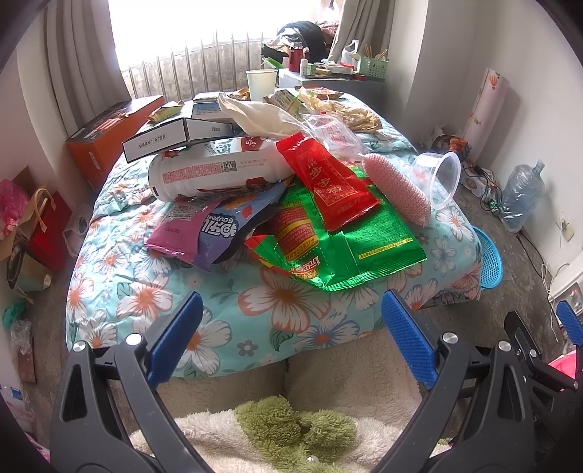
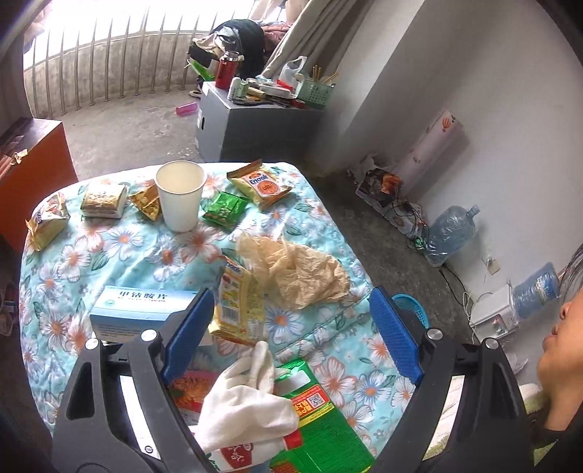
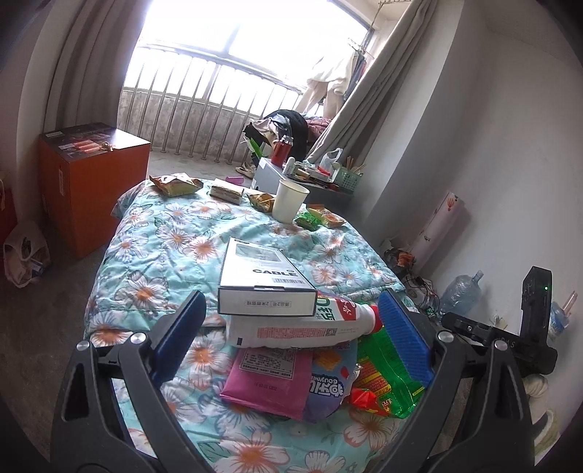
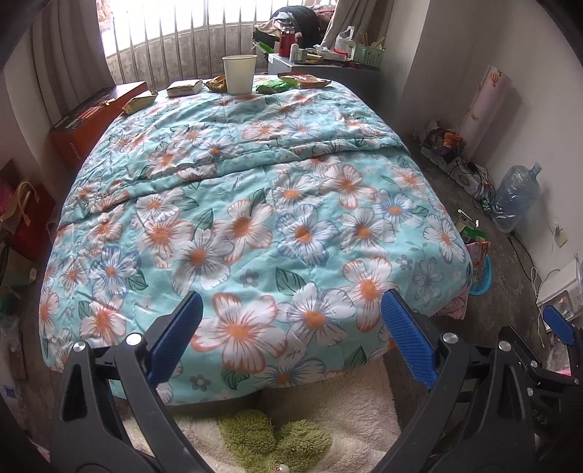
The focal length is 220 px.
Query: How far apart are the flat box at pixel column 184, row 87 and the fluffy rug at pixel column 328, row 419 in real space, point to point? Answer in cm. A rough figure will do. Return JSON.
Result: {"result_cm": 62}
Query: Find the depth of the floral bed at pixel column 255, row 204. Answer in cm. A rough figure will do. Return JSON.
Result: {"result_cm": 25}
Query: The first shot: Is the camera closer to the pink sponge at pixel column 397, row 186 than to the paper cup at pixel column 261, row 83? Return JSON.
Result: {"result": true}
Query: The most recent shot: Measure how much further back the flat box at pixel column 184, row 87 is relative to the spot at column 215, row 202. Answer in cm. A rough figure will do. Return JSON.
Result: {"result_cm": 14}
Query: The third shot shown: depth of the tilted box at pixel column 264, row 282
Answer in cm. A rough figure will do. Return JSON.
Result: {"result_cm": 18}
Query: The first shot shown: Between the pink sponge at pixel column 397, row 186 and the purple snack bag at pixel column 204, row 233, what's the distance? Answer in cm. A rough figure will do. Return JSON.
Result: {"result_cm": 20}
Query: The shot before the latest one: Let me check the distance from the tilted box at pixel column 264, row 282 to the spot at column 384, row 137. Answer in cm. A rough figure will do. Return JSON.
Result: {"result_cm": 158}
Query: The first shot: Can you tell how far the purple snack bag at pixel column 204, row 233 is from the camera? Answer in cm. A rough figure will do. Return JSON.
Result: {"result_cm": 21}
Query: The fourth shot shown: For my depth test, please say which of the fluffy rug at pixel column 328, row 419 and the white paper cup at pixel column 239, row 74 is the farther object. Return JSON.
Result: {"result": "white paper cup"}
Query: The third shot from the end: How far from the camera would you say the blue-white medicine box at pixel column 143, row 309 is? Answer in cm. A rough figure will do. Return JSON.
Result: {"result_cm": 17}
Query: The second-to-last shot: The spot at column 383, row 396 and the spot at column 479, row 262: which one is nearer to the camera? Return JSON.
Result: {"result": "spot at column 383, row 396"}
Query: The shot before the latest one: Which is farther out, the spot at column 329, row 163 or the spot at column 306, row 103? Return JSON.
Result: {"result": "spot at column 306, row 103"}
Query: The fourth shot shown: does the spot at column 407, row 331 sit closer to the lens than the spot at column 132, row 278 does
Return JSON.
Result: {"result": true}
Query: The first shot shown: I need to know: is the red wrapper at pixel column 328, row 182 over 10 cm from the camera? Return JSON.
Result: {"result": true}
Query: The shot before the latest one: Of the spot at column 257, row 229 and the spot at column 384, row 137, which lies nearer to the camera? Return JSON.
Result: {"result": "spot at column 257, row 229"}
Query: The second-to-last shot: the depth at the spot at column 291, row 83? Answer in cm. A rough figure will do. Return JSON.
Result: {"result_cm": 204}
